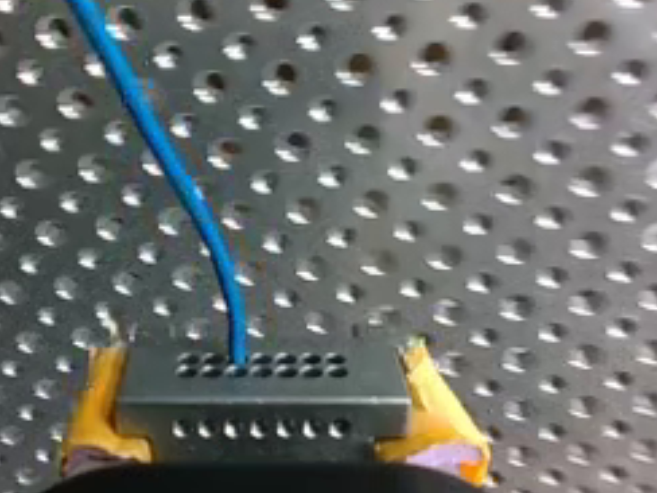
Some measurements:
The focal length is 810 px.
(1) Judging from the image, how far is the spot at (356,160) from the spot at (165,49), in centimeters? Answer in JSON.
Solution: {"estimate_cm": 6}
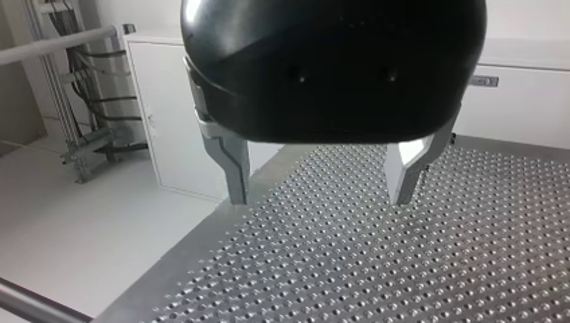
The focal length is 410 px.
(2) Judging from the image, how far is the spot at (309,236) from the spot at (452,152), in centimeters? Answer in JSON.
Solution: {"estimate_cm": 34}
